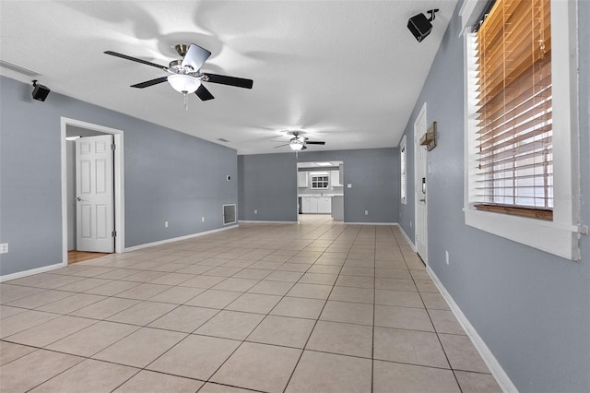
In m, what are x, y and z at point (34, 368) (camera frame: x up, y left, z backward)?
(-0.95, 1.44, -1.56)

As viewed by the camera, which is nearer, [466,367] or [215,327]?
[466,367]

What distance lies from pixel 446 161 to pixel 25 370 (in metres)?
3.17

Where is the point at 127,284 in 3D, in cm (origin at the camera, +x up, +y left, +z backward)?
(-95, 180, -304)

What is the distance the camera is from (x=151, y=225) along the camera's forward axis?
542 centimetres

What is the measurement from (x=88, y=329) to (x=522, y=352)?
2.58m

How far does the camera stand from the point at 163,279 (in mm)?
3223

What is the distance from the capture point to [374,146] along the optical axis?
838 cm

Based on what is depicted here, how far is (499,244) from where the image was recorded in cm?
144

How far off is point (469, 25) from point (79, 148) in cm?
586

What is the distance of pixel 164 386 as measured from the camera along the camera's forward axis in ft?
4.58

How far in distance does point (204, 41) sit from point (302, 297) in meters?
2.49

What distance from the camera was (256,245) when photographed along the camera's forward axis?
17.5 feet

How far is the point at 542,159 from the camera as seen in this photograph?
1.09m

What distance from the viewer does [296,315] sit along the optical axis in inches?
85.8

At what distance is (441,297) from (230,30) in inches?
117

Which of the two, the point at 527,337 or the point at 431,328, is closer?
the point at 527,337

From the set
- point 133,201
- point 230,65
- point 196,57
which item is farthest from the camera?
point 133,201

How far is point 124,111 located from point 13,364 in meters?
4.07

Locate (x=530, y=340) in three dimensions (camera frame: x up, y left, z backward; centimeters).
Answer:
(-59, -96, -115)

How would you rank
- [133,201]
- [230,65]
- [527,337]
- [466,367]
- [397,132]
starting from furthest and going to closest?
1. [397,132]
2. [133,201]
3. [230,65]
4. [466,367]
5. [527,337]

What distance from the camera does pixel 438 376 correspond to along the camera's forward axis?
56.8 inches

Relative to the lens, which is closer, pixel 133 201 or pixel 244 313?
pixel 244 313
